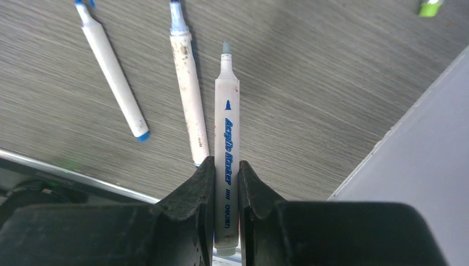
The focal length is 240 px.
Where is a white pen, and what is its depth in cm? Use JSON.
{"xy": [93, 30], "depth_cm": 16.1}
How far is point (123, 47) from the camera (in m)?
0.173
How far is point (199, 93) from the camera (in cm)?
18.3
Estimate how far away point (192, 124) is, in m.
0.190
